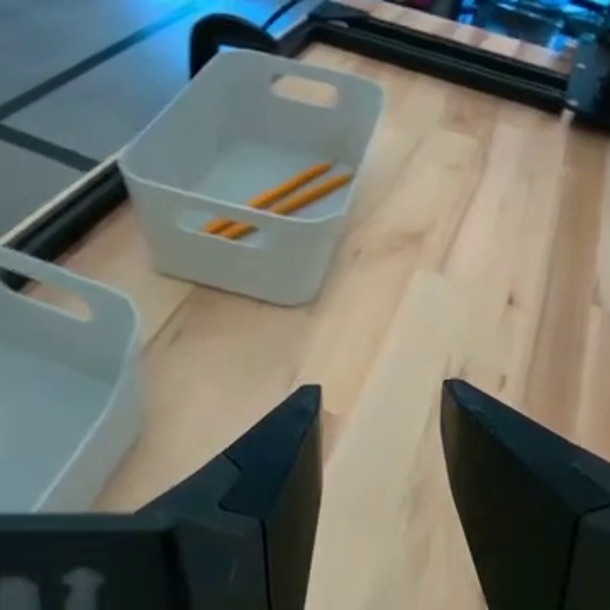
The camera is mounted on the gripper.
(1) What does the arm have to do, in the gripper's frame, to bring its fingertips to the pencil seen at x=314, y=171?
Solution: left: 2 cm / up: 1 cm / forward: 38 cm
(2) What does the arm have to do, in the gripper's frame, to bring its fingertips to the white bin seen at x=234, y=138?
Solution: left: 9 cm / up: 3 cm / forward: 40 cm
